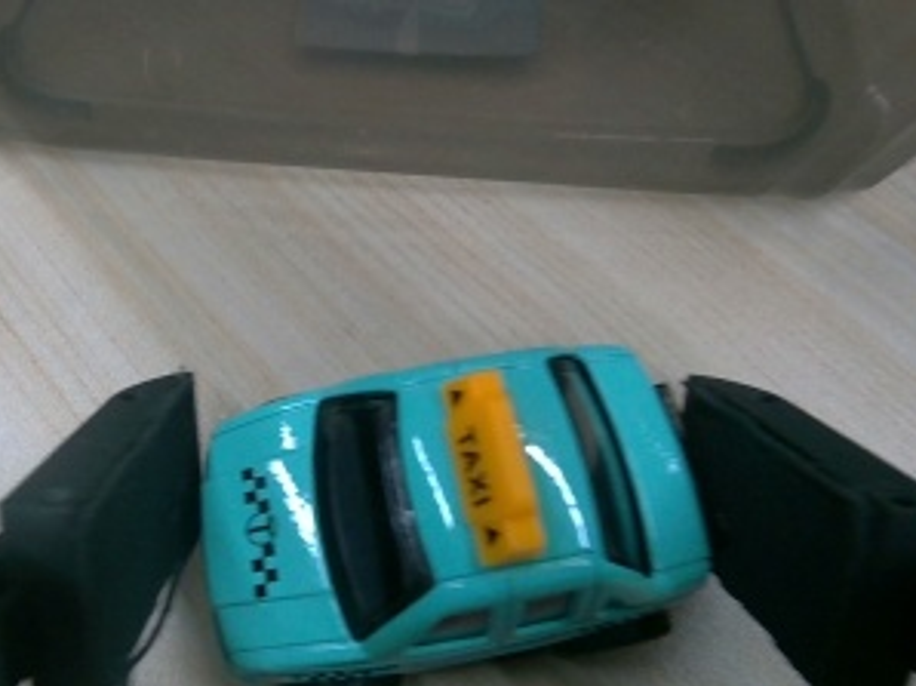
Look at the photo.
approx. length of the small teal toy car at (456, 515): 2.2 in
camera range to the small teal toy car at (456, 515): 2.9 in
